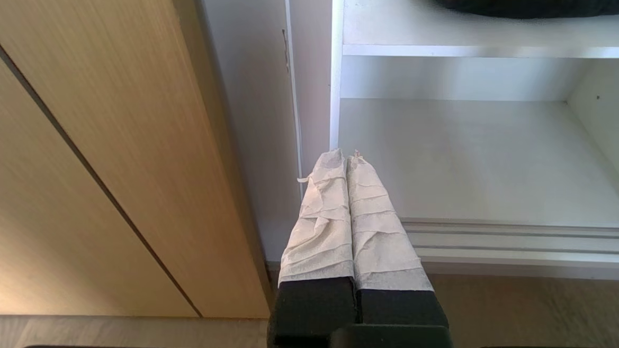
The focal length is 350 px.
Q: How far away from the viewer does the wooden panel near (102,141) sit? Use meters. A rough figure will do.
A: 0.31
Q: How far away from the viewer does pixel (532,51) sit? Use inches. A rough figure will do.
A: 21
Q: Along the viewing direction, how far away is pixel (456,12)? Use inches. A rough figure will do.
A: 23
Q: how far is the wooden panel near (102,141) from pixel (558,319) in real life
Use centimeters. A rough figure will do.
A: 101
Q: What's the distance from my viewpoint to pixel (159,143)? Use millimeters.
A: 314
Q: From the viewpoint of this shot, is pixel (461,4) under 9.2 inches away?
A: no
